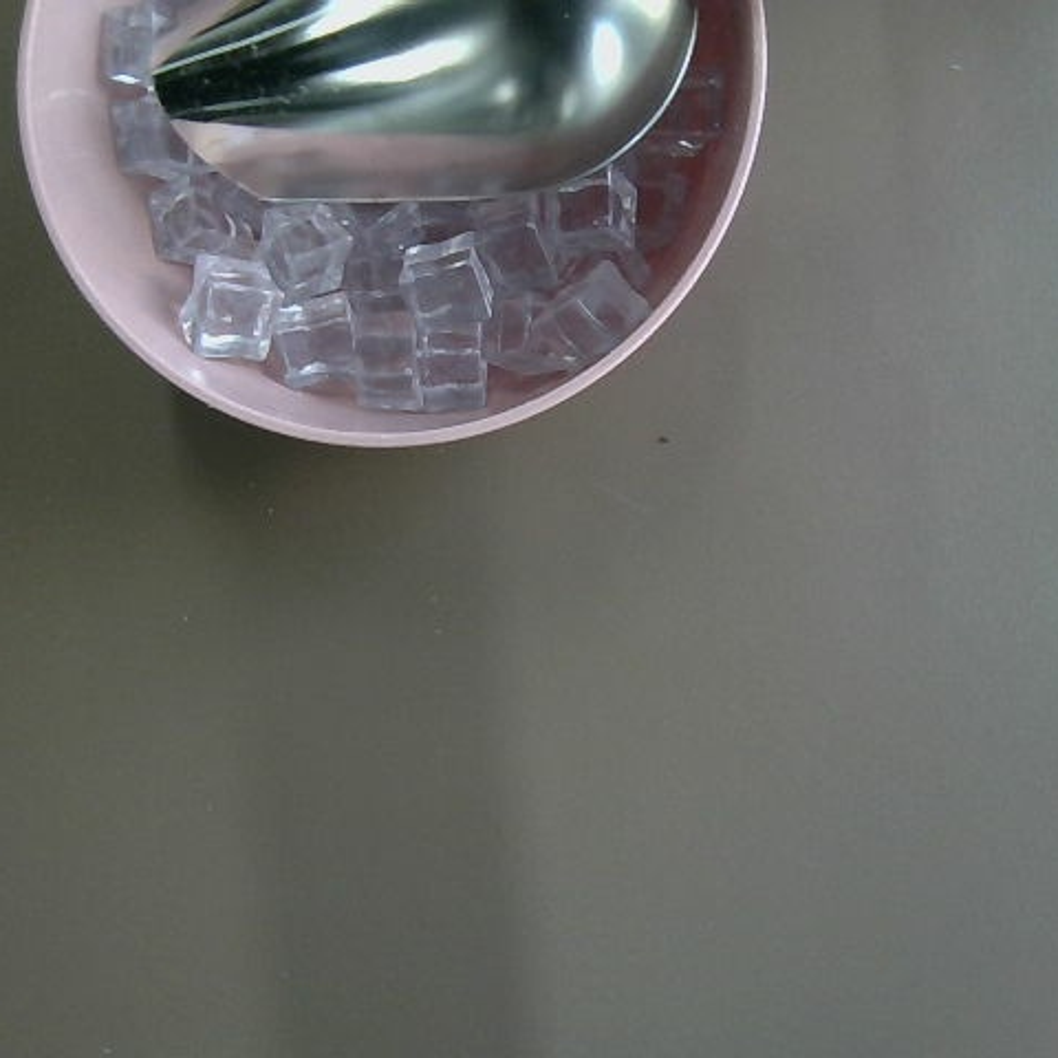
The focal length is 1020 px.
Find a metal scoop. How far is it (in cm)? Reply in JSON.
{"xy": [373, 100], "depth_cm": 26.9}
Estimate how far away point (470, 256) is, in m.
0.302
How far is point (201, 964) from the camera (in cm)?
36.7
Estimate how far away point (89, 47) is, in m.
0.292
